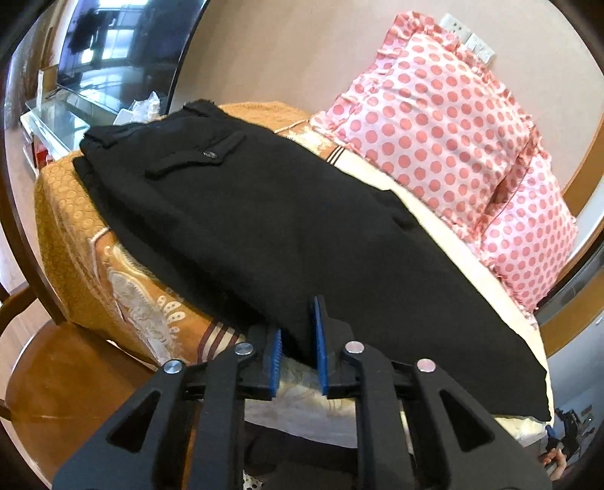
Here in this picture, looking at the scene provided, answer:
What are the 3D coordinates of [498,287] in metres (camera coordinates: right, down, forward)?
(0.510, 0.105, 0.436)

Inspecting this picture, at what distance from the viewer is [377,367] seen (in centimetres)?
6.6

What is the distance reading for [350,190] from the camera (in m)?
0.228

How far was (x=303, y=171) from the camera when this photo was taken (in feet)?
0.716

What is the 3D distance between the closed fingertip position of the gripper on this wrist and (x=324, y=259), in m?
0.042

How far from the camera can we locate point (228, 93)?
1.985 feet

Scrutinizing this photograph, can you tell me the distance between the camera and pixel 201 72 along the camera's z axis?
57.0 cm

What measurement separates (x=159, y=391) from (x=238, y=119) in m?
0.284

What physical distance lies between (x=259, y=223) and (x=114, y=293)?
116 mm

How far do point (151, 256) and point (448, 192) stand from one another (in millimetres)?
557

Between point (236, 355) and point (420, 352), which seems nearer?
point (236, 355)

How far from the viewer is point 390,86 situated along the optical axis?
0.407m

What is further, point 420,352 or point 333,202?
point 333,202

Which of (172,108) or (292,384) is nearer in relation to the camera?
(292,384)

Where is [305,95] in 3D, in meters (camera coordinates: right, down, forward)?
(0.013, -0.426, 0.561)

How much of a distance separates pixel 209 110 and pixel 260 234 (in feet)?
0.695

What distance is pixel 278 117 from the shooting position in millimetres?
416

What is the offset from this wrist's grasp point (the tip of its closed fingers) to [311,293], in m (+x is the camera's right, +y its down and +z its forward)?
(0.006, -0.007, 0.005)

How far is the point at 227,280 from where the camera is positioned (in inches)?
4.26

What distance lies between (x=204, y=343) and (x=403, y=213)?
29.2cm

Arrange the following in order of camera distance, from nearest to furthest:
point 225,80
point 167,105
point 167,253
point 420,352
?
point 167,253 → point 420,352 → point 167,105 → point 225,80

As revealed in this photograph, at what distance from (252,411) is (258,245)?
120 millimetres

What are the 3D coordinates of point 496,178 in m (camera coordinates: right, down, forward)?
(0.498, -0.175, 0.420)

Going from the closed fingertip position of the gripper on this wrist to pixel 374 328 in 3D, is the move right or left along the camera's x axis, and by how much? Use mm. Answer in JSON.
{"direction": "right", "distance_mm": 50}

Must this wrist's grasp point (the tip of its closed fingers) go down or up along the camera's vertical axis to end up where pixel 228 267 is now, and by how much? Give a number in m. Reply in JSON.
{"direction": "up", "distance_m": 0.025}

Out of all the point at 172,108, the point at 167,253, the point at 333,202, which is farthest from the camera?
the point at 172,108

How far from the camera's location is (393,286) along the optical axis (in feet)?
0.589
